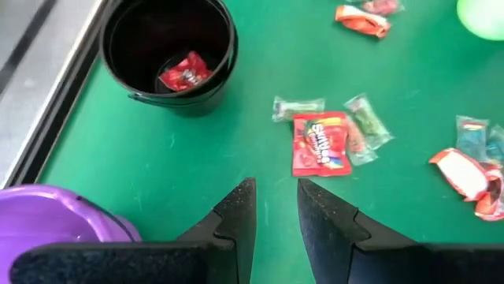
In a left-right mirrored copy of the photo, which side of the purple cup is the red candy packet at (320, 132) on, right or left? left
To hide the purple cup, which half of the photo should you cover, the right or left? left
Within the frame, could more equal-width items be lined up side by side to the right of the orange-red candy packet at (370, 24) than to its left? no
First claim: the orange-red candy packet at (370, 24) is closer to the camera than the purple cup. Second claim: the purple cup is closer to the camera than the orange-red candy packet at (370, 24). Which should be accepted, the second claim or the first claim? the second claim
Seen through the front of a slide of this image, which side holds the orange-red candy packet at (370, 24), right or left? right
